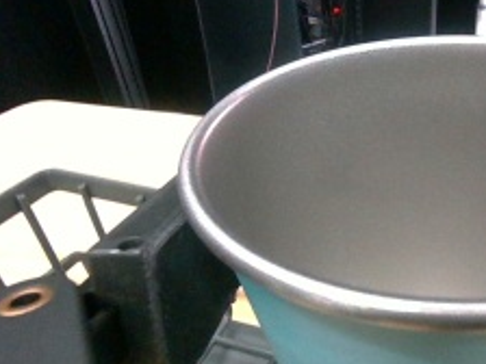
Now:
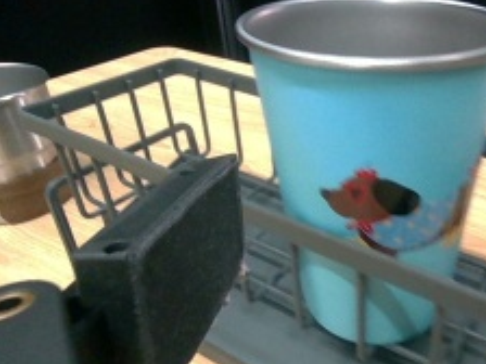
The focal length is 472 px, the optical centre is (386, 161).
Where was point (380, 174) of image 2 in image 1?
out of view
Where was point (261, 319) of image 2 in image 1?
out of view
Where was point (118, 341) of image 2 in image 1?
on the gripper
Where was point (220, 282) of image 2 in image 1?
on the gripper
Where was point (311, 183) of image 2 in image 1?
out of view
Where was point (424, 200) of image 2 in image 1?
out of view
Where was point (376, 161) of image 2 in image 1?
out of view
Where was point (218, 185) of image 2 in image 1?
on the gripper
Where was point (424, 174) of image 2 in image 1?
out of view
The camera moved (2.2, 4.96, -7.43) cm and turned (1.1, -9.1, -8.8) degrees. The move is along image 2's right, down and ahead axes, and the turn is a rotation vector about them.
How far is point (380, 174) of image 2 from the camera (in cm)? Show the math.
Match in image 1: out of view, so can't triangulate
Estimated depth ≈ 13.1 cm
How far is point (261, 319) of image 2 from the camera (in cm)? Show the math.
Match in image 1: out of view, so can't triangulate
Estimated depth ≈ 21.9 cm
